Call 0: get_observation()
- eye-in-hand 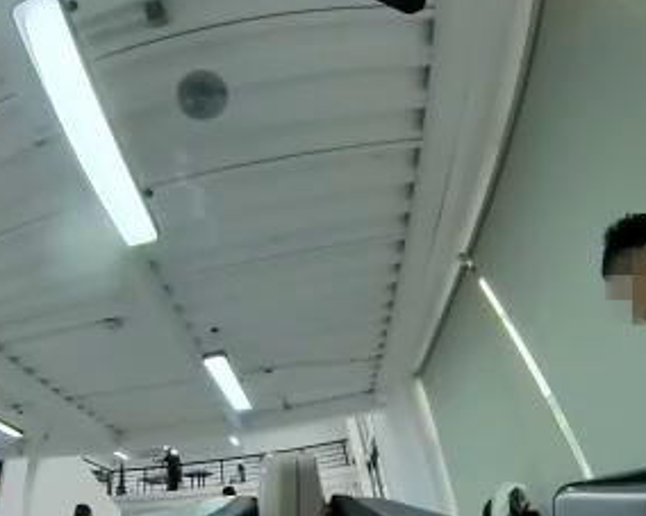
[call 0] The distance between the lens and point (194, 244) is 245 cm.
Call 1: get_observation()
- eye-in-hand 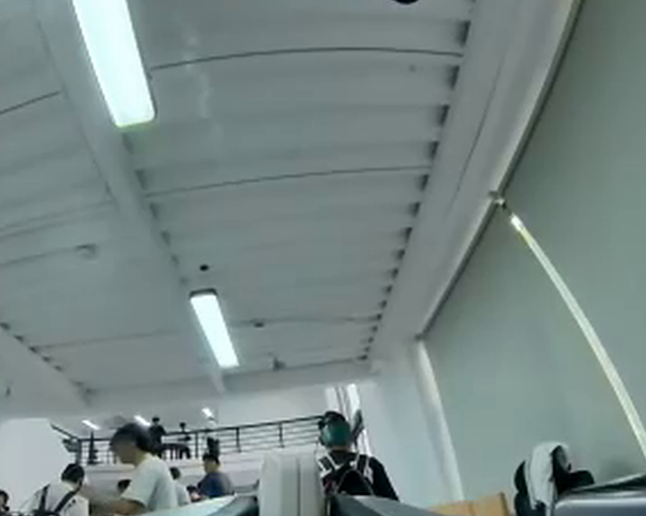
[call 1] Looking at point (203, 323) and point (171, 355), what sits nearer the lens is point (203, 323).
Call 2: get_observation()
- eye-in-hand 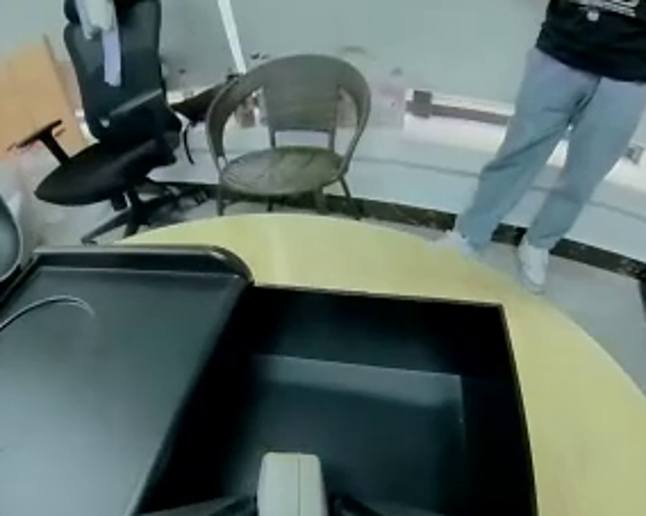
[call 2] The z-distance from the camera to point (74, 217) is 206 cm.
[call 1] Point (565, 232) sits 188 cm from the camera.
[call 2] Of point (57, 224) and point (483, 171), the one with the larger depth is point (57, 224).
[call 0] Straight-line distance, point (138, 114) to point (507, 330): 274 cm.
